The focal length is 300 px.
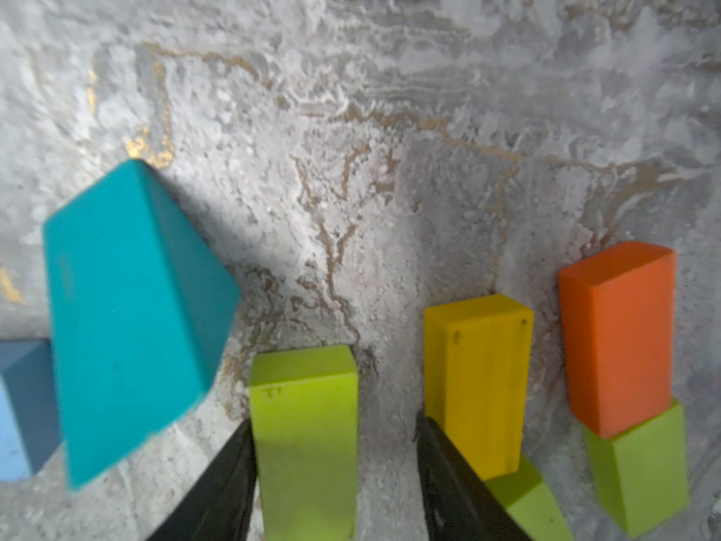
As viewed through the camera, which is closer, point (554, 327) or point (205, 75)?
point (205, 75)

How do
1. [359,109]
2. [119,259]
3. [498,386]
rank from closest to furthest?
[119,259]
[359,109]
[498,386]

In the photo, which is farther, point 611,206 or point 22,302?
point 611,206

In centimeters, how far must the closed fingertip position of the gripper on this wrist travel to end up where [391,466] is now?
3.7

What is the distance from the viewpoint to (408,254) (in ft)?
0.314

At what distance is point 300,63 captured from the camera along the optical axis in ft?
0.239

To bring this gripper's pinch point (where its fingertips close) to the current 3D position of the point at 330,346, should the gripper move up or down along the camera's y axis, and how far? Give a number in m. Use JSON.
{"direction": "up", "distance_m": 0.027}

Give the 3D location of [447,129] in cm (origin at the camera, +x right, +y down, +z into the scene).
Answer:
(2.5, -3.8, 8.8)

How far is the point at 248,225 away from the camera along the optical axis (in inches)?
3.16

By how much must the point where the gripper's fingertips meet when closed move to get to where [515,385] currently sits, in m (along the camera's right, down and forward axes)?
(0.055, -0.015, 0.006)

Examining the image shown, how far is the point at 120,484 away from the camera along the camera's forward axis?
9.2 cm

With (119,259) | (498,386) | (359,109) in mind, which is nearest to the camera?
(119,259)

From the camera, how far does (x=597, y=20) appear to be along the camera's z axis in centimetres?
9.1

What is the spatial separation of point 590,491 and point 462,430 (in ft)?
0.356

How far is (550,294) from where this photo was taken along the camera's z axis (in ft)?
0.374

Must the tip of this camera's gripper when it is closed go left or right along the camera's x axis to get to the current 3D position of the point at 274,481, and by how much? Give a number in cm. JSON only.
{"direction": "left", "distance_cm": 1.8}

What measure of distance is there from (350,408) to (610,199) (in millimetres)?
109

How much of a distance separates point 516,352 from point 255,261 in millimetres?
83

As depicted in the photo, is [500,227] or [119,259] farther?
[500,227]

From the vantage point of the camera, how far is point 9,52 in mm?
57

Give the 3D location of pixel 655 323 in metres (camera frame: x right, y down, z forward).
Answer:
(0.096, 0.016, 0.107)

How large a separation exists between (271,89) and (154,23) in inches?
1.07

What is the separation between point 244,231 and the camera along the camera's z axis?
0.080 m

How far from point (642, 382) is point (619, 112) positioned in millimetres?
86

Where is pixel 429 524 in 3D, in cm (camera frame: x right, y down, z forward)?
(1.9, 6.7, 8.8)

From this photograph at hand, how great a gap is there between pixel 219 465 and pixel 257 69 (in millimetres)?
90

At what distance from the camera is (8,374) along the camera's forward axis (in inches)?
2.51
